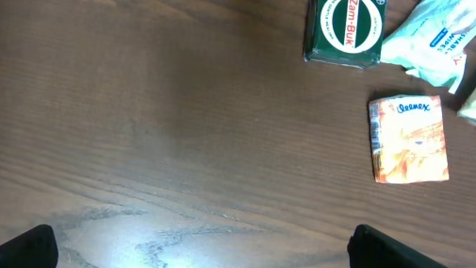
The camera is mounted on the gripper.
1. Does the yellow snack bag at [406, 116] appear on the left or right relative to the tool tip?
Right.
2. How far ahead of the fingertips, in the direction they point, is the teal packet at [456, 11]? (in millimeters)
213 mm.
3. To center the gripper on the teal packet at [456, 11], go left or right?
Right.
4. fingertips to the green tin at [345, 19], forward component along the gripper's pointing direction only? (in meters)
0.212 m.
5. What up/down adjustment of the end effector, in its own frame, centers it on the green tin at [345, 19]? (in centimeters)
Up: 4.6 cm.
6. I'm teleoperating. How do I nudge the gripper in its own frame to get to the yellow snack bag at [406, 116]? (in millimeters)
Right: 175 mm / down: 27 mm / forward: 168 mm.
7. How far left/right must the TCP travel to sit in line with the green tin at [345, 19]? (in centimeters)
Right: 12.6 cm.
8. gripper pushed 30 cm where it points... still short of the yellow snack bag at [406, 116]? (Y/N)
N.
